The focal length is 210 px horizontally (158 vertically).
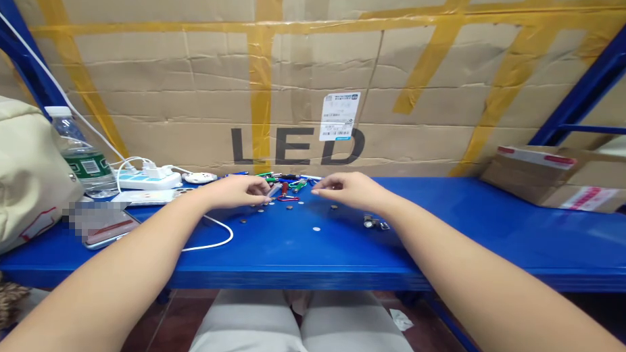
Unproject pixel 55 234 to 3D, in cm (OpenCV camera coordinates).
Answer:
(-41.8, 12.1, 24.5)

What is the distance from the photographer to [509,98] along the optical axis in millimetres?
612

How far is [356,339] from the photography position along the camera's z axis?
0.353 m

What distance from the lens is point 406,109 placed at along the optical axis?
572mm

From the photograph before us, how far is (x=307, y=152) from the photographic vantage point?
58.2 centimetres

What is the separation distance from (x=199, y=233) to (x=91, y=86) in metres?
0.479

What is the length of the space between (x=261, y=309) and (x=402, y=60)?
71.6 centimetres

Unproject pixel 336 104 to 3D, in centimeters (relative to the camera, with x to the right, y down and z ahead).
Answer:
(4.2, -20.4, 53.4)

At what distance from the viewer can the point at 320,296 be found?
0.492m

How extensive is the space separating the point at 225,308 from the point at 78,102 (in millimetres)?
681

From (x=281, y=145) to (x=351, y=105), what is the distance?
187mm

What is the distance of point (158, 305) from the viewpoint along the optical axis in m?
0.743

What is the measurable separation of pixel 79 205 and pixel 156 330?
91.8cm

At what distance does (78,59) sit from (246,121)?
1.162ft

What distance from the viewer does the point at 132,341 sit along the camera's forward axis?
0.585 m

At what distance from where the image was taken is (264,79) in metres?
0.473

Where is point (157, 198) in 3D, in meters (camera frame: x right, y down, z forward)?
(-0.301, 0.053, 0.355)

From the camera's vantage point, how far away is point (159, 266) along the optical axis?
0.177 metres

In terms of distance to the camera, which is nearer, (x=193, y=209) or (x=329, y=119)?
(x=193, y=209)
